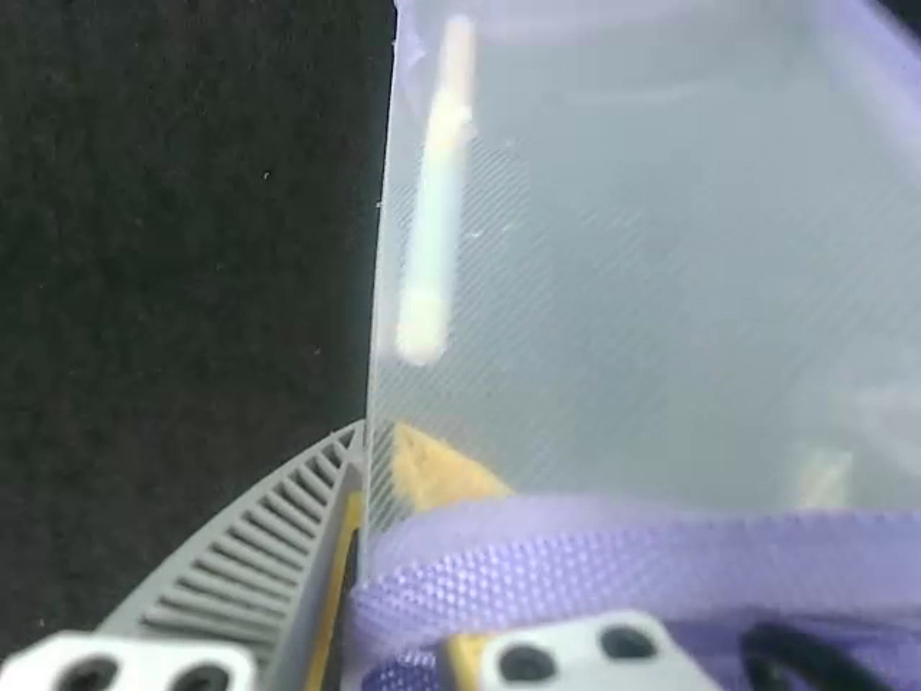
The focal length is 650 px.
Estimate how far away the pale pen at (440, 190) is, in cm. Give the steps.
Physical size ≈ 1.3 cm
Edges: (418, 187), (462, 193)
Size in pixels = √((462 − 418)² + (193 − 187)²) = 44 px
Depth = focal length × physical size ÷ size in pixels = 650 × 1.3 ÷ 44 = 19.2 cm
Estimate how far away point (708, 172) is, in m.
0.19
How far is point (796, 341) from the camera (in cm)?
18.1
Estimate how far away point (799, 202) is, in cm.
18.6
